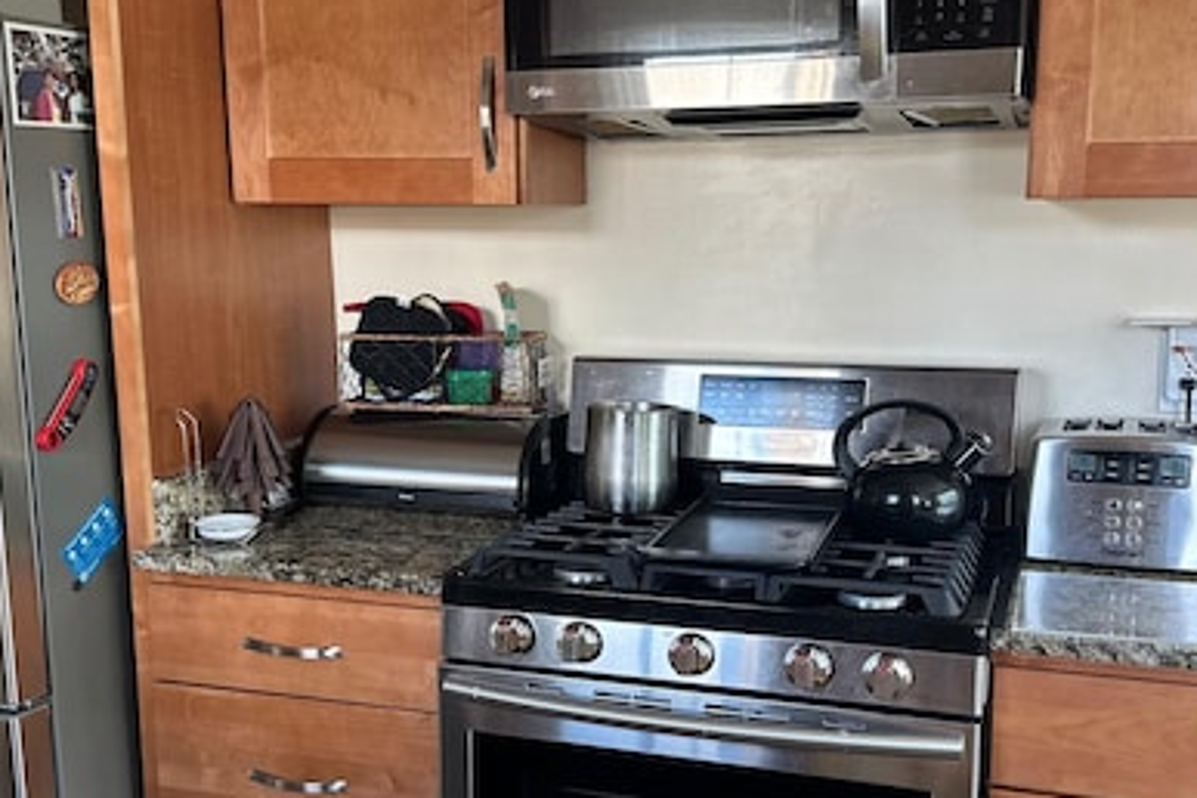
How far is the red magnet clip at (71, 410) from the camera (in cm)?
203.9
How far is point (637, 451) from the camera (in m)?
2.20
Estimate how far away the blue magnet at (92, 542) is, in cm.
211.3
